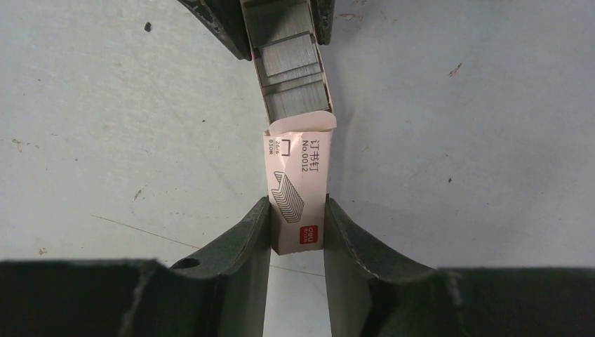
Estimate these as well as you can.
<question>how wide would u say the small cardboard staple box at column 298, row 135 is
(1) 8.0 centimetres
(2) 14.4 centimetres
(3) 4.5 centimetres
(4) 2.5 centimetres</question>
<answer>4</answer>
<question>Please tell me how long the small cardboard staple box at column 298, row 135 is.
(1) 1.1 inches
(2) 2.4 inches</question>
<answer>2</answer>
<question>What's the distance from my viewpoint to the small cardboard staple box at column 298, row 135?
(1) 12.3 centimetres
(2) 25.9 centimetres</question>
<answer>1</answer>
